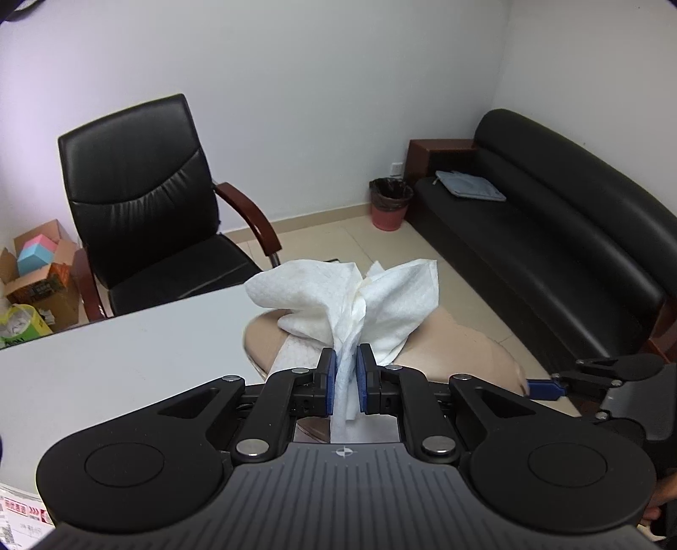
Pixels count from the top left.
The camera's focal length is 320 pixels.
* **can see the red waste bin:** Yes.
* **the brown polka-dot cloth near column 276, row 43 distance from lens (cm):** Brown polka-dot cloth not found.
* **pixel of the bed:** Not in frame.
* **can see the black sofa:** Yes.
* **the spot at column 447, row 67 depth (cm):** 155.7
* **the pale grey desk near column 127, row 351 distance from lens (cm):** 40.6
